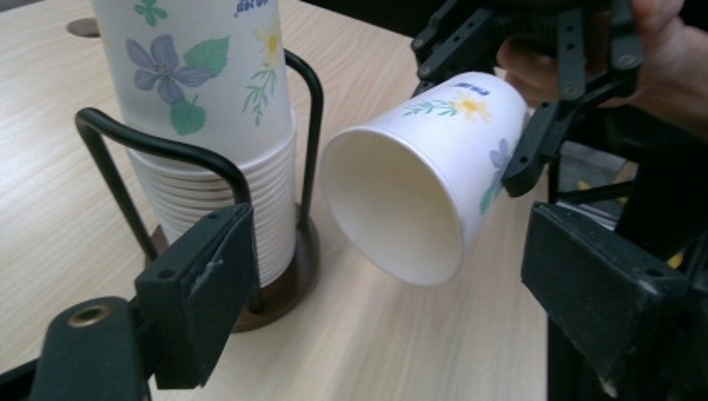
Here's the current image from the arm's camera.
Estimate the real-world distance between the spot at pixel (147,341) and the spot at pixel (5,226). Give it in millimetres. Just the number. 249
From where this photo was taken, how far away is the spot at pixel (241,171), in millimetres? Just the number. 129
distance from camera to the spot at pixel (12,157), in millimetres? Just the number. 263
